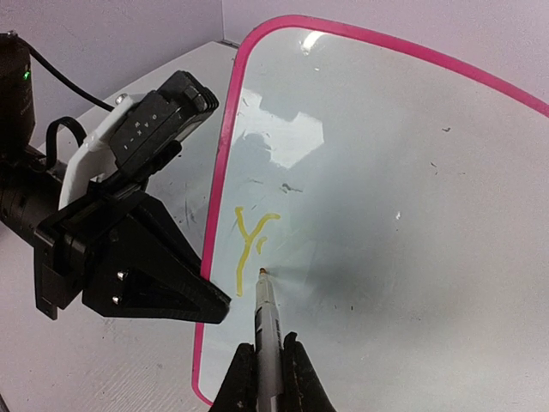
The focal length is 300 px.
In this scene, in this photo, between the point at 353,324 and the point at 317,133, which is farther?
the point at 353,324

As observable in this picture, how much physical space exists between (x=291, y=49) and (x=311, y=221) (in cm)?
8.3

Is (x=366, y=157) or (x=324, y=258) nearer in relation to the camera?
(x=366, y=157)

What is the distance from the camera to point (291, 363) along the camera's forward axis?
75mm

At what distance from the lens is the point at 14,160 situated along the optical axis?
0.134 meters

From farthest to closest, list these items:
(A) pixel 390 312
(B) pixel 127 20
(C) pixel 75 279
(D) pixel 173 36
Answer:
1. (D) pixel 173 36
2. (B) pixel 127 20
3. (A) pixel 390 312
4. (C) pixel 75 279

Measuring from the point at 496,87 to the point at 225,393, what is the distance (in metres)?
0.157

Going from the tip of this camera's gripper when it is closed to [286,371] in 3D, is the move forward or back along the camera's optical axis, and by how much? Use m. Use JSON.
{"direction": "back", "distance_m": 0.021}

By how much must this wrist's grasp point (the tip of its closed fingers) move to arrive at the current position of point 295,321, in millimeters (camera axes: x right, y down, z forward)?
(14, 18, 75)

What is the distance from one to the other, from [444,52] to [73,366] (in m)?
0.658

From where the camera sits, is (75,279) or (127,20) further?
(127,20)

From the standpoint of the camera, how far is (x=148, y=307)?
15.8 cm

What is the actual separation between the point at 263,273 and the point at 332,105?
0.304ft

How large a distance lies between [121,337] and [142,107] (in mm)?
254

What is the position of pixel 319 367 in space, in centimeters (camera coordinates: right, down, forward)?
(3.5, 11.0, 17.8)

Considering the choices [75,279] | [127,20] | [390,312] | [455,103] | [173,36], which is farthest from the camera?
[173,36]

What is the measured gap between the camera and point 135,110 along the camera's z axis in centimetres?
12.0

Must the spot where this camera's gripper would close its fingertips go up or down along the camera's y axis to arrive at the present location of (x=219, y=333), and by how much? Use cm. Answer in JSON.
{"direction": "down", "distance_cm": 3.6}

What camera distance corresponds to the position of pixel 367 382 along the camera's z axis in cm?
17.4

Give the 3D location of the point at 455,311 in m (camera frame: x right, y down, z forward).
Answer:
(0.110, 0.062, 0.143)

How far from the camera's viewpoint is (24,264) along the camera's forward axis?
301 millimetres

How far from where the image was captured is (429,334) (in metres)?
0.151

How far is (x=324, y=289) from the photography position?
0.157 metres

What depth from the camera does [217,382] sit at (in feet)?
0.684

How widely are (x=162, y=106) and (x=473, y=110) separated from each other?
140mm

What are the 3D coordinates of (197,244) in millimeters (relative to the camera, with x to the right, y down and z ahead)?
(-80, 43, 329)

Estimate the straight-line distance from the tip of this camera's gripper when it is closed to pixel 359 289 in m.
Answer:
0.076
